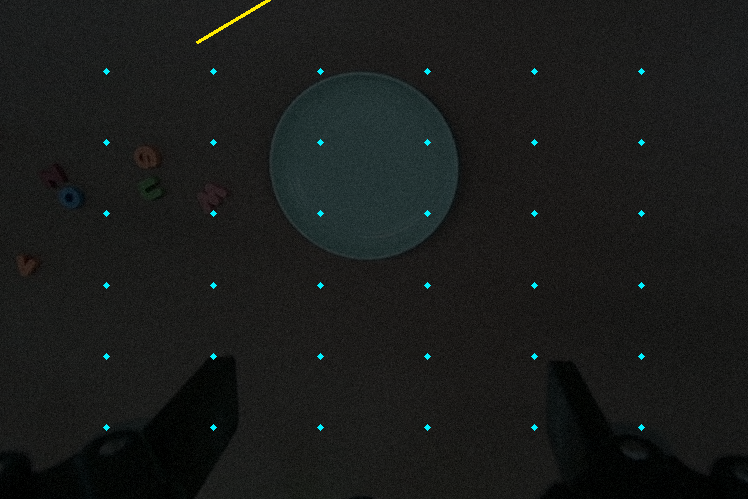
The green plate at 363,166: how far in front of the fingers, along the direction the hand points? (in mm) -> 415 millimeters along the approach axis.
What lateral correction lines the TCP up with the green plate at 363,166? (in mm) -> That's 59 millimeters to the left.
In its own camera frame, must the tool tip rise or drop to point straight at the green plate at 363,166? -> Up, in the image.
